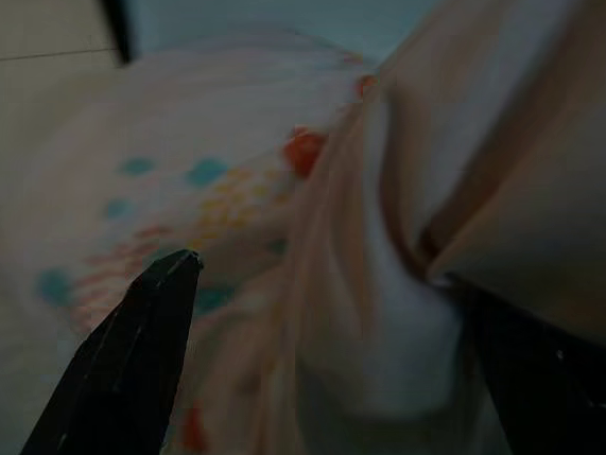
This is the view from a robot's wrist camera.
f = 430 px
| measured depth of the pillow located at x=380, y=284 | 8 centimeters |
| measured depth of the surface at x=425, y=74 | 8 centimeters |
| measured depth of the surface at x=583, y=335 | 8 centimeters |
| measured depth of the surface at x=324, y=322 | 9 centimeters |
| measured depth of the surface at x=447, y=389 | 9 centimeters |
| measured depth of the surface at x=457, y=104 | 8 centimeters |
